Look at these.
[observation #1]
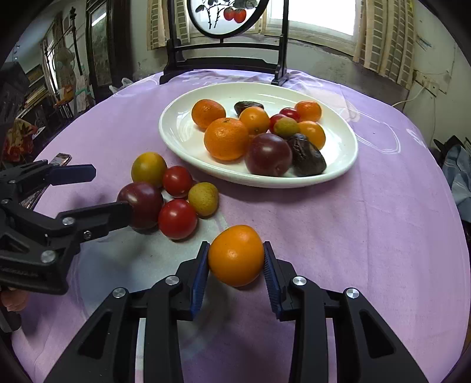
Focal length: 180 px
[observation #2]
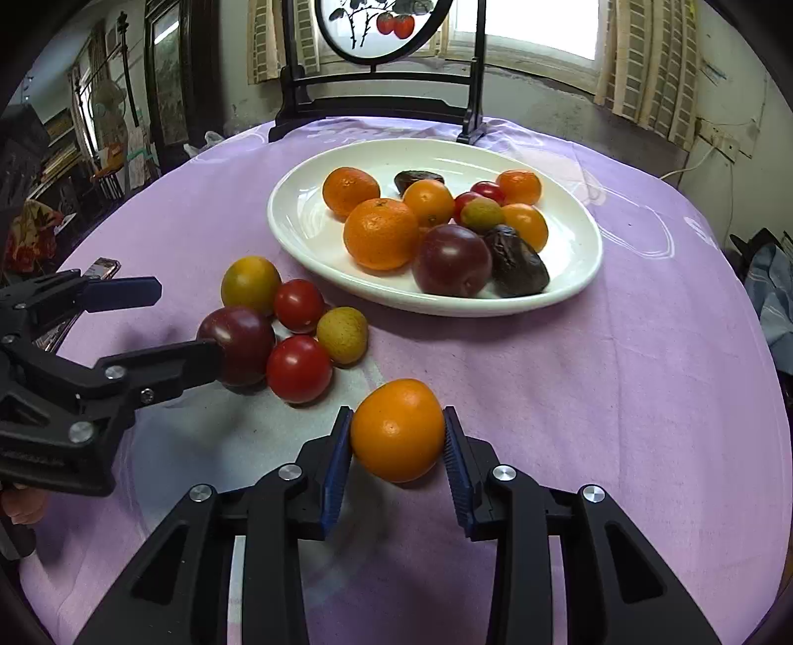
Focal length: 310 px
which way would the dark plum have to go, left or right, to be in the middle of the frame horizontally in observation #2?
right

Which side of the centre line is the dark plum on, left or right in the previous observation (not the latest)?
left

